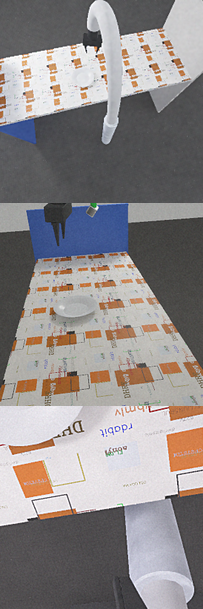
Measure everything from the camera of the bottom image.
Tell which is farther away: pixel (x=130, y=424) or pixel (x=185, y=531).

pixel (x=185, y=531)

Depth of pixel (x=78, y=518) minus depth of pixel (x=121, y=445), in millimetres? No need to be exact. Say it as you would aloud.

nine hundred ninety-three millimetres

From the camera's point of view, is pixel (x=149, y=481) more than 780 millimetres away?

no

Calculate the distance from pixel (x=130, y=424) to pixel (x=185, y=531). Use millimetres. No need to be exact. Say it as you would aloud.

one thousand one hundred four millimetres

